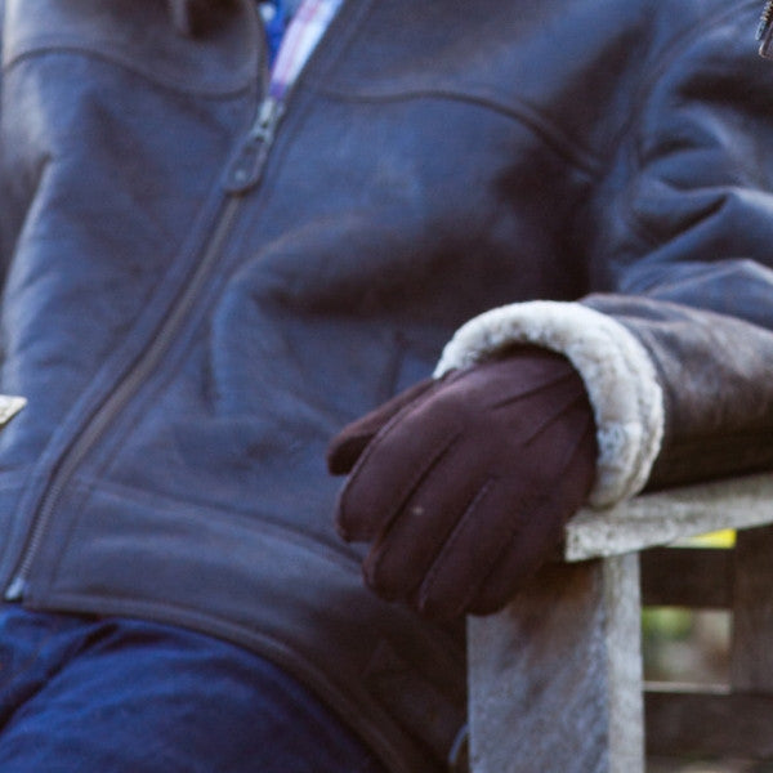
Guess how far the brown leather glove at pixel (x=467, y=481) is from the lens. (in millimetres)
1437 mm
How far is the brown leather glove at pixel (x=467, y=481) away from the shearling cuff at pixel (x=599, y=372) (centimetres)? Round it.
11 cm
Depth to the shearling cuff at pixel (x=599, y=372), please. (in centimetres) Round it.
147 cm
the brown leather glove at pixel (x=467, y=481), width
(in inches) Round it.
5 in
